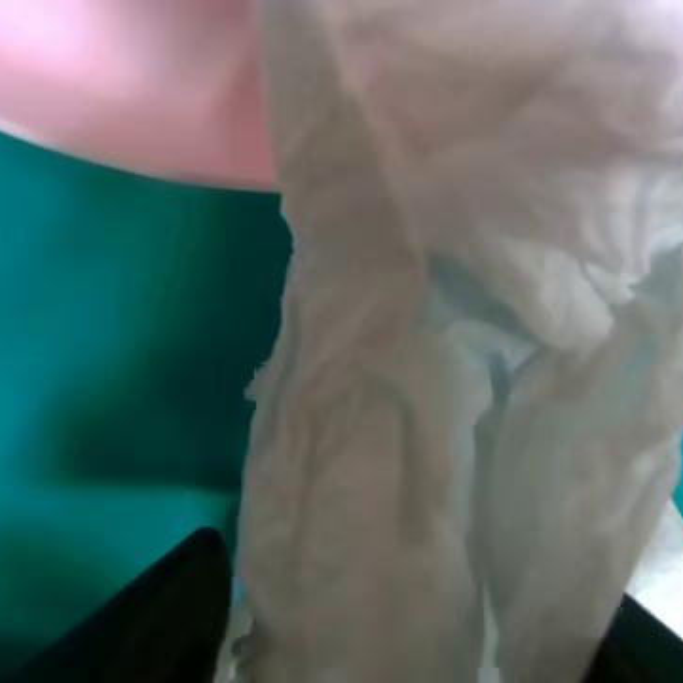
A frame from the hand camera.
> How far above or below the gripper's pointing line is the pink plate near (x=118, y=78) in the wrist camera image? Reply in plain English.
In the end effector frame, the vertical misalignment between the approach axis and the pink plate is 7 cm up.
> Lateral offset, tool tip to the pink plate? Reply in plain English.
With respect to the gripper tips, the lateral displacement of the pink plate is 3 cm to the left.
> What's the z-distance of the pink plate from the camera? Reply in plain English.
The z-distance from the camera to the pink plate is 8 cm.
